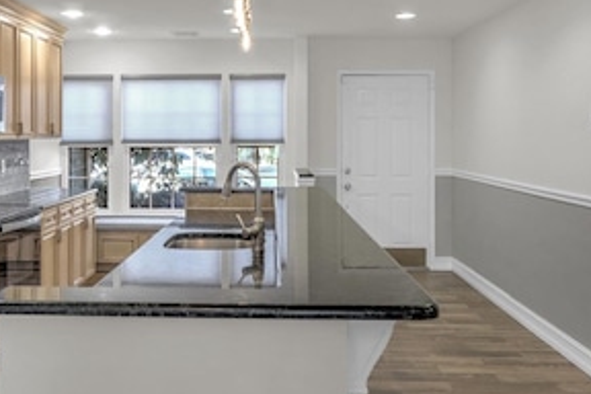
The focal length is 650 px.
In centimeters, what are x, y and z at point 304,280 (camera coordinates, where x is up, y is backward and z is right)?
(-25, -204, 2)

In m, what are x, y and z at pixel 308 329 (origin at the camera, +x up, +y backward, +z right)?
(-0.36, -1.87, 0.03)

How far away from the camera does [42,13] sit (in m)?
5.14

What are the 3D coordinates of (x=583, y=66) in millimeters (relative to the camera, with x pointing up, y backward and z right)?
(821, -4139, 1768)

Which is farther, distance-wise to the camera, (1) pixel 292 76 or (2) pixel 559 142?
(1) pixel 292 76

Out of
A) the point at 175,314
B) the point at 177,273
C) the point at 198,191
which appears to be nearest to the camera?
the point at 175,314

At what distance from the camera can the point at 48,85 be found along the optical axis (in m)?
5.49

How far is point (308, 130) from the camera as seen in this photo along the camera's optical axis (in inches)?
272

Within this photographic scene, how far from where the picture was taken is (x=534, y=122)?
4937mm

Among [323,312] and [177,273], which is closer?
[323,312]

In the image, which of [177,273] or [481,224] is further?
[481,224]

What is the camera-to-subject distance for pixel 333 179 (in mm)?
7070

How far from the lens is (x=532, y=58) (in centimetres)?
496

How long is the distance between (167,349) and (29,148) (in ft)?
15.4

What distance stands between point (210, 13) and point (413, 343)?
299 centimetres

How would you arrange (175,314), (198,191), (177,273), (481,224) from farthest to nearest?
(481,224)
(198,191)
(177,273)
(175,314)

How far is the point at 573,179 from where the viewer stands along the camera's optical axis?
4.31 meters

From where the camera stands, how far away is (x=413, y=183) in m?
7.17

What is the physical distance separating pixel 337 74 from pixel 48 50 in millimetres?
2996

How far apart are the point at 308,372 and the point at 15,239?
292 centimetres

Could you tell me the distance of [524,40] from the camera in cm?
510

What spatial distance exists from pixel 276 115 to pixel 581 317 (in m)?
3.63

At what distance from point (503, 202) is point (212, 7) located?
2.87 meters
